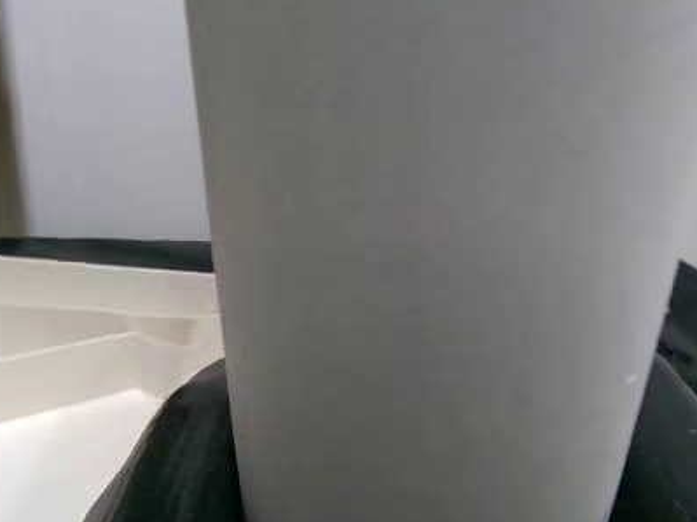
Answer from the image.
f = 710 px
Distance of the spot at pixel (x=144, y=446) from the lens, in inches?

2.6 inches

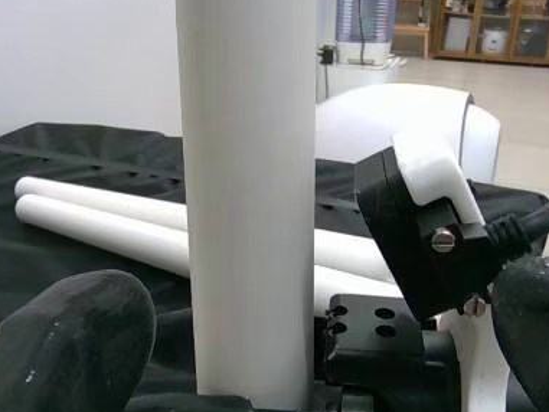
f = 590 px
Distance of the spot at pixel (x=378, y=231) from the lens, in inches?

6.4 inches

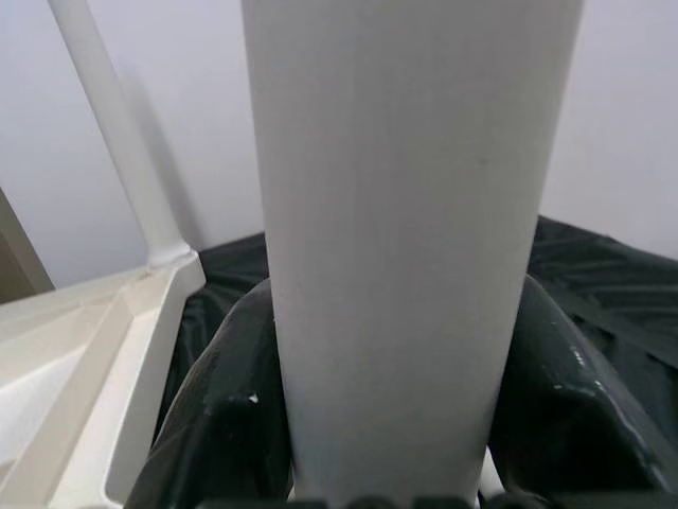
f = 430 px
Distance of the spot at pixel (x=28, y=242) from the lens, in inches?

19.3 inches

